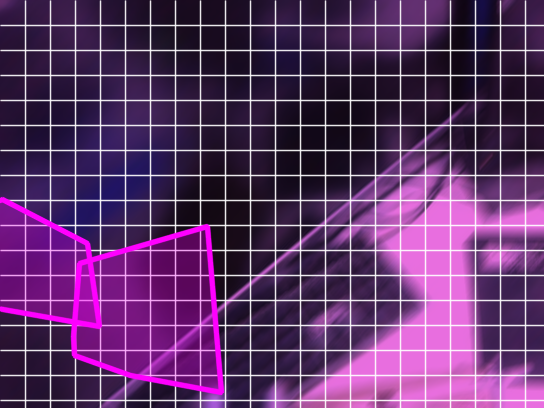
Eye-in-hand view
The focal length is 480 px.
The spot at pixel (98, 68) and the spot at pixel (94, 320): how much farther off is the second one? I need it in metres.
roughly 0.106 meters

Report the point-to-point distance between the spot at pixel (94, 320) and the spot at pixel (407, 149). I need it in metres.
roughly 0.402 meters

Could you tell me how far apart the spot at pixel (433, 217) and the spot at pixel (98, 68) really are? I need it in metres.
roughly 0.540 meters

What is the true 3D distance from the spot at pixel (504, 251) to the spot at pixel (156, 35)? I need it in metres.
roughly 0.537 meters

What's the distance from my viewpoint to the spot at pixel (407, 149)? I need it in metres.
roughly 0.592 meters

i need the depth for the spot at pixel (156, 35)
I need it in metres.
roughly 0.315 meters

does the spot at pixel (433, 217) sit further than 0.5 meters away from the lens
yes

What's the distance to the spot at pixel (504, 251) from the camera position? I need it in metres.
roughly 0.640 meters

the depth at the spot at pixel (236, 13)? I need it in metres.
roughly 0.343 meters

